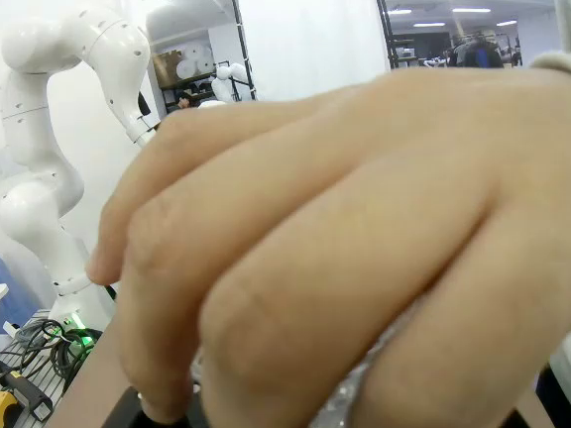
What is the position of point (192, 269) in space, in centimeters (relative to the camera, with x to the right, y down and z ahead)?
(-1.6, 1.0, 6.1)

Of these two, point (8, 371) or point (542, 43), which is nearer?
point (8, 371)

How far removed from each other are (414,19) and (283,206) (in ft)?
19.62

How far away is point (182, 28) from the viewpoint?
4.88 m

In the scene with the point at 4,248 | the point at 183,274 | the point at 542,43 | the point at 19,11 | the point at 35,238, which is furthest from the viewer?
the point at 542,43

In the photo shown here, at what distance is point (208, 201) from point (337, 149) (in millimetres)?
24

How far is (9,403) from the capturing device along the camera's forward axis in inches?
19.17

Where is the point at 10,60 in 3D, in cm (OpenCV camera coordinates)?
(-48.4, -27.8, 46.6)

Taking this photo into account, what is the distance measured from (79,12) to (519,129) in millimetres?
679

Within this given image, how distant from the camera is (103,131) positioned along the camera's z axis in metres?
1.62

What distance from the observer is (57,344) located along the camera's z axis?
63.7 centimetres

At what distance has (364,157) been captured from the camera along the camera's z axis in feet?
0.21

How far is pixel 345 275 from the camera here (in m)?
0.06

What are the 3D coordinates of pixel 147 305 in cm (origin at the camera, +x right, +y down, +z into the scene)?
(-2.5, 1.7, 6.1)

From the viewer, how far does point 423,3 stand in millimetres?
4713

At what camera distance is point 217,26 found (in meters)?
5.22

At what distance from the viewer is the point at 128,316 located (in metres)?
0.06

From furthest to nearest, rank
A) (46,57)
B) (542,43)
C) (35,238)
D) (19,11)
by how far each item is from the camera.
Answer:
(542,43) > (19,11) > (35,238) > (46,57)

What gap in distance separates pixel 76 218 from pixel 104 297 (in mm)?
1243

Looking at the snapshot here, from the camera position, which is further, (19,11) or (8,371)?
(19,11)

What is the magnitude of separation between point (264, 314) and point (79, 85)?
1.91m

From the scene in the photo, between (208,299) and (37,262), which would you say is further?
(37,262)

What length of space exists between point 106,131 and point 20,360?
1.28 metres
